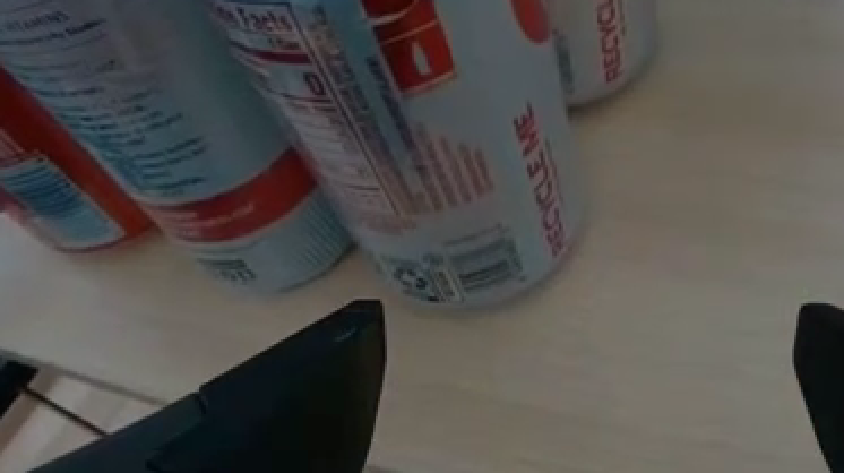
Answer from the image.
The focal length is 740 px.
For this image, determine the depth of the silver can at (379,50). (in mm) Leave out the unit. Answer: 126
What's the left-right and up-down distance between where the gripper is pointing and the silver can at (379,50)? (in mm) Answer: 36 to the left, then 38 up
